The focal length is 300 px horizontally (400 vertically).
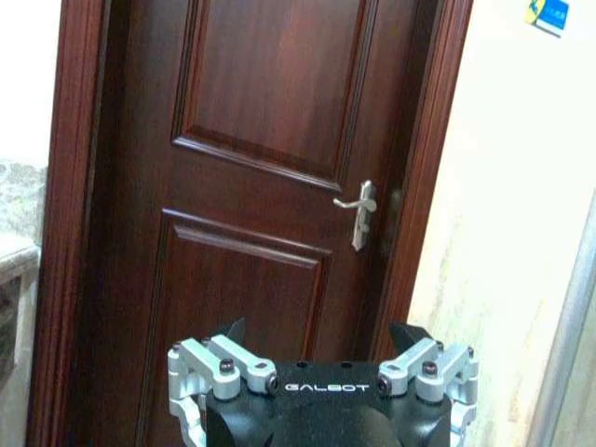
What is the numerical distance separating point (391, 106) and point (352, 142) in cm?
12.9

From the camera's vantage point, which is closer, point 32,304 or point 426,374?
point 426,374

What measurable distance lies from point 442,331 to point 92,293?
88.0cm

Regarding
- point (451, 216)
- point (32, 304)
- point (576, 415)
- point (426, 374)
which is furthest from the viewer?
point (576, 415)

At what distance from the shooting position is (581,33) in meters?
0.79

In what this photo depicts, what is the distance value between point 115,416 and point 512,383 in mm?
1107

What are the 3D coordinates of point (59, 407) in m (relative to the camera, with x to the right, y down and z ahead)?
(-0.543, 0.304, 0.673)

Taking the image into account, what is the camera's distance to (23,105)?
0.61 m

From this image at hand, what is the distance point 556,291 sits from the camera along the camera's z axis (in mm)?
864

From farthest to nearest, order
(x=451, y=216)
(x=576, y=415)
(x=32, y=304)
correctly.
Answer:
1. (x=576, y=415)
2. (x=451, y=216)
3. (x=32, y=304)

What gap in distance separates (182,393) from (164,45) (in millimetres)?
716

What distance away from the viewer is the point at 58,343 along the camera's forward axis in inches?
25.67

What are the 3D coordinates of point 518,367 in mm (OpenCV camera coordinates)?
(622, 307, 871)

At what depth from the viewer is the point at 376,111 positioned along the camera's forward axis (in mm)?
815

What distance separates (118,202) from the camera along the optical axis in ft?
2.39

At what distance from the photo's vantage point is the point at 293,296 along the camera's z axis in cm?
83.8

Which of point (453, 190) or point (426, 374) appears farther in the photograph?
point (453, 190)

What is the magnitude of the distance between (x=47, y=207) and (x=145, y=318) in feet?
0.95

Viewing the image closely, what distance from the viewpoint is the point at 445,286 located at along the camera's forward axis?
2.639 ft

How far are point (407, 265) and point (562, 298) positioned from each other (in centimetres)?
50.9

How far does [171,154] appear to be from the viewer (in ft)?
2.42

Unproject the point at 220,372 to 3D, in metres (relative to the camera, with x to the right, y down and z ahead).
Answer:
(-0.039, 0.052, 0.143)

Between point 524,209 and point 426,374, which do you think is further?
point 524,209
